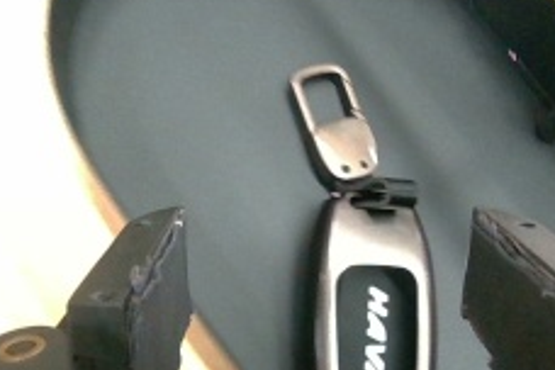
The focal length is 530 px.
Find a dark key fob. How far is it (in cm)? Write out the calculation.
Location: (373, 303)
Edge pixels: (315, 343), (434, 343)
Apparent size = 434 - 315 = 119 px
Real size ≈ 3.6 cm
Depth = focal length * real size / apparent size = 530 * 3.6 / 119 = 16.0 cm
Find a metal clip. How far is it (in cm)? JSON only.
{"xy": [344, 154], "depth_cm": 18.2}
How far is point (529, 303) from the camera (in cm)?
7.9
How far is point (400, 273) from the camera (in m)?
0.164
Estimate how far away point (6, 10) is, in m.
0.183
